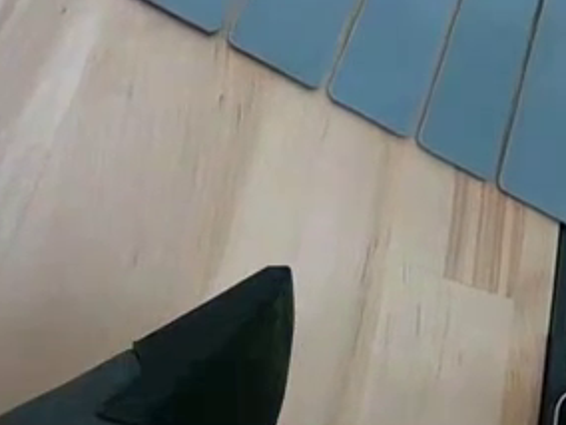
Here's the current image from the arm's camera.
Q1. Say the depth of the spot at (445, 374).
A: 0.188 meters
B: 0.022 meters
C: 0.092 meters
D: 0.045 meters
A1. A

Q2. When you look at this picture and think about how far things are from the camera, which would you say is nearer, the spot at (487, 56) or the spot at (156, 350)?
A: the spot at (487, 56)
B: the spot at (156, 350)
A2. B

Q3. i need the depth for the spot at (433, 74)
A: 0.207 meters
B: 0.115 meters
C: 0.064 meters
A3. A

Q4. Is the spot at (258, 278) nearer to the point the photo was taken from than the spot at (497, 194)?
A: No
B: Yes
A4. B

